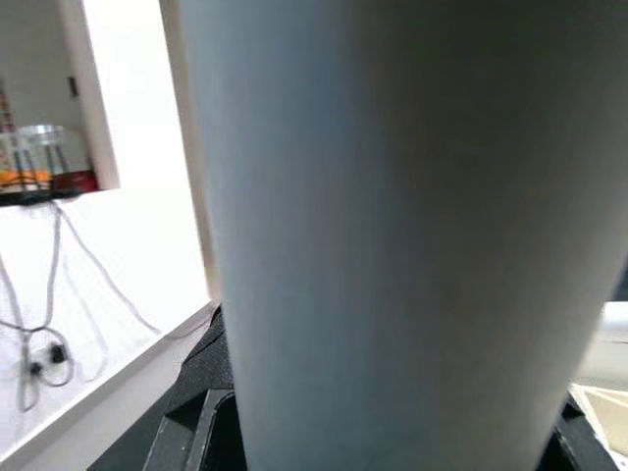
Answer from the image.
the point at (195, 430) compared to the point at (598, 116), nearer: The point at (598, 116)
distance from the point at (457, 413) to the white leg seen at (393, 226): 1.2 inches
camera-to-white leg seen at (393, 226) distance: 1.8 inches
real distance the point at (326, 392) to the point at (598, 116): 1.8 inches
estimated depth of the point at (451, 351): 2.0 inches
